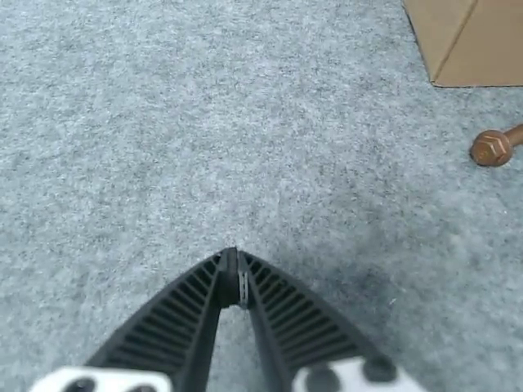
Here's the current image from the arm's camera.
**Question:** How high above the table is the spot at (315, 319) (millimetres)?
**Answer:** 75 millimetres.

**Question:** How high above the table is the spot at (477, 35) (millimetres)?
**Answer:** 31 millimetres.

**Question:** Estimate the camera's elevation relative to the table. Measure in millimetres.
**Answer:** 169 millimetres.

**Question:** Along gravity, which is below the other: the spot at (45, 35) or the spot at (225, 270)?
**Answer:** The spot at (45, 35).

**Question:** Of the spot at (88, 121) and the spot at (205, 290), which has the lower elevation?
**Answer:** The spot at (88, 121).

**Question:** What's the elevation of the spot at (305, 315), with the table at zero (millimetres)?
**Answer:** 73 millimetres.

